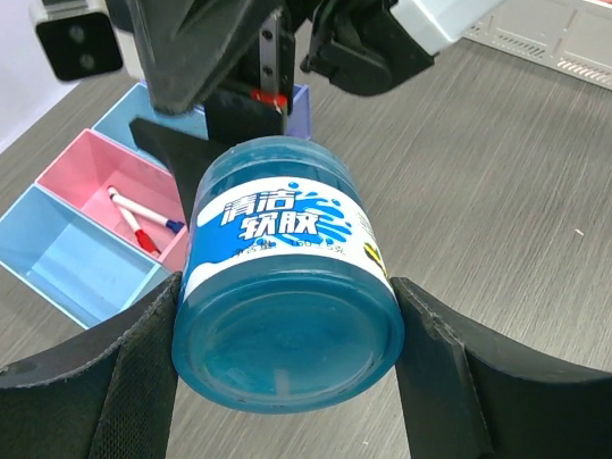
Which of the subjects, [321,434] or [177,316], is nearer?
[177,316]

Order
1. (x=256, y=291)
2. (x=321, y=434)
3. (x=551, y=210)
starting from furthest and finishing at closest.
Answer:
(x=551, y=210) → (x=321, y=434) → (x=256, y=291)

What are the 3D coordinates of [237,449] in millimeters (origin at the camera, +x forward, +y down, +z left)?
(365, 181, 56)

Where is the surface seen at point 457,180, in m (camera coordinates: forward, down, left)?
(0.469, -0.052, -0.159)

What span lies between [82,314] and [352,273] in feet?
1.212

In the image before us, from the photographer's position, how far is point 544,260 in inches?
16.58

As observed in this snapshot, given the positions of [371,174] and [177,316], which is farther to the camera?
[371,174]

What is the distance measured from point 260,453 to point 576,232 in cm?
35.7

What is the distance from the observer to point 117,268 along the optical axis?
1.470ft

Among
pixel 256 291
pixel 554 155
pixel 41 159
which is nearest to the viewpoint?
pixel 256 291

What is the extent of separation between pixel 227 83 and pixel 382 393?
278mm

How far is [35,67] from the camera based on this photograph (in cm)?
53.0

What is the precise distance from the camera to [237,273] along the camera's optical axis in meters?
0.106

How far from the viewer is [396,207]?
1.507 feet

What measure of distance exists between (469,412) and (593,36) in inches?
21.25

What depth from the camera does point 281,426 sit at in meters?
0.371

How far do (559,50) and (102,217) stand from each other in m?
0.544

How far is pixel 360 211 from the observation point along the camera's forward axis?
5.40 inches

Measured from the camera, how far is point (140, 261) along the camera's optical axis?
1.478 ft

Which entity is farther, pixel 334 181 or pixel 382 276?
pixel 334 181

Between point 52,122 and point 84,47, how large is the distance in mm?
342

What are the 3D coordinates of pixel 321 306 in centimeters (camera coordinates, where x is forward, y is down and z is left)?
(10.9, 1.9, -0.4)

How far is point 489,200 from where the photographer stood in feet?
1.494
